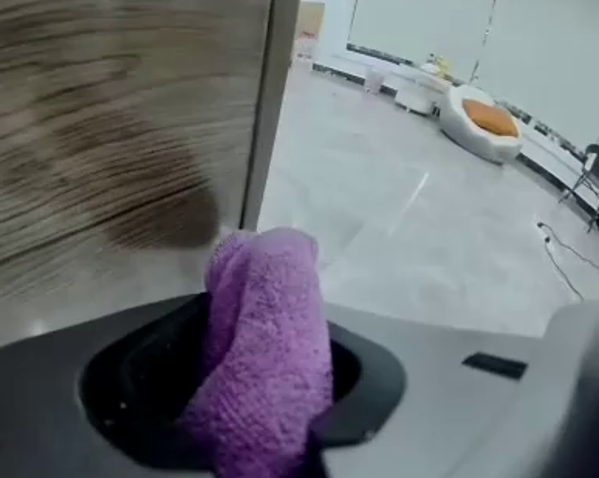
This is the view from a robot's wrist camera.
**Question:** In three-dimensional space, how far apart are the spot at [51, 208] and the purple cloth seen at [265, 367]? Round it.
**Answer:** 9 centimetres

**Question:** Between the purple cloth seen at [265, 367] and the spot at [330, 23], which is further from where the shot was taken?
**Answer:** The spot at [330, 23]

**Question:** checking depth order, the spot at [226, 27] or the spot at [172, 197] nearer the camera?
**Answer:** The spot at [226, 27]

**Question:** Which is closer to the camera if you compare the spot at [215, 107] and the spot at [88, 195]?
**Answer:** The spot at [88, 195]

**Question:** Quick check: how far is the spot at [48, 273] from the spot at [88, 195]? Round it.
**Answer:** 4 centimetres

